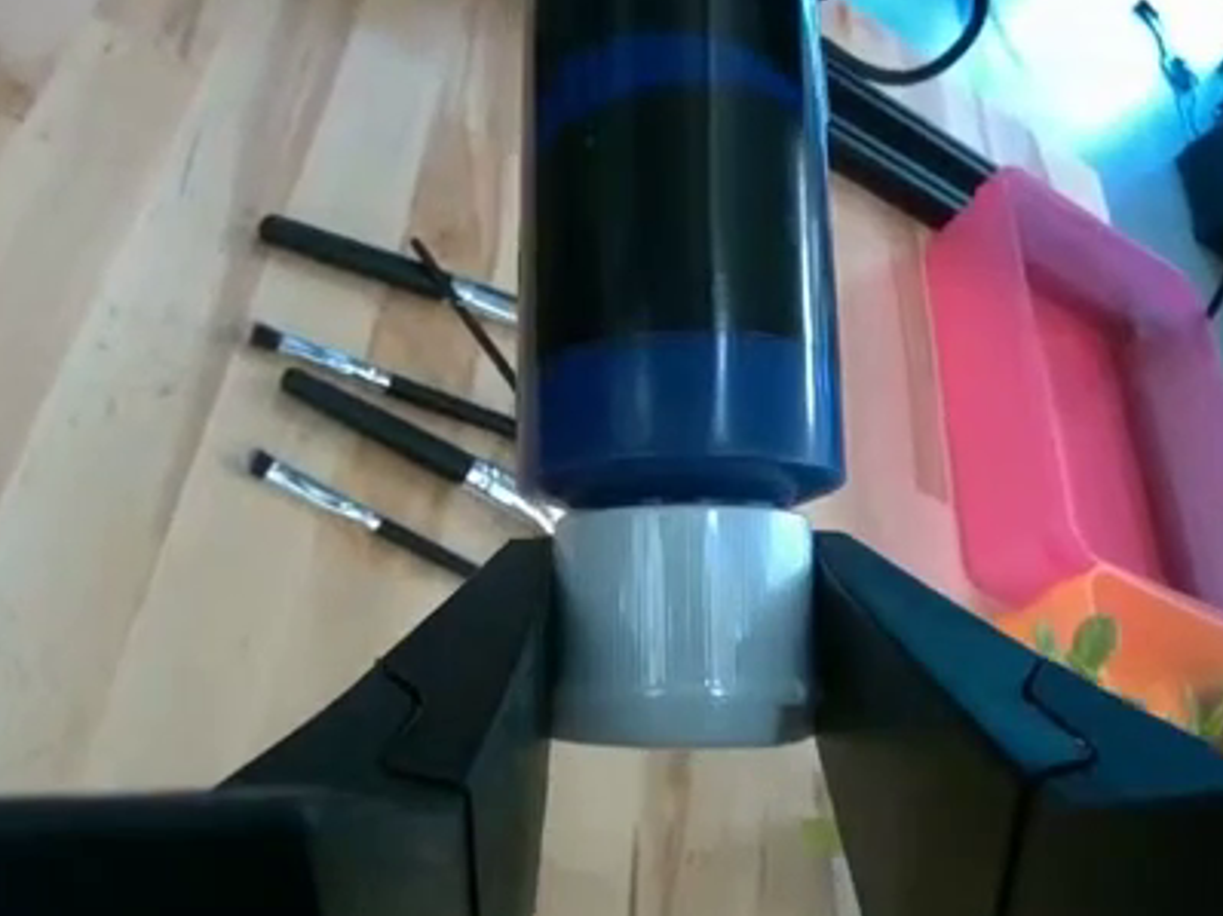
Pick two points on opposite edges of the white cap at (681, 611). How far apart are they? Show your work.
Actual size ≈ 2.1 cm
Edges: (681, 507), (681, 745)
Size in the image = 745 - 507 = 238 px
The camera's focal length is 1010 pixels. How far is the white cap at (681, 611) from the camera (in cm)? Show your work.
Distance = focal length · actual size / size in the image = 1010 · 2.1 / 238 = 8.9 cm
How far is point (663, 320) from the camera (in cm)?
9.2
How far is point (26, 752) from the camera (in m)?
0.261
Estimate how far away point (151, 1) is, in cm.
39.1
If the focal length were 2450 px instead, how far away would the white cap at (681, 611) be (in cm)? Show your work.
Distance = focal length · actual size / size in the image = 2450 · 2.1 / 238 = 21.6 cm
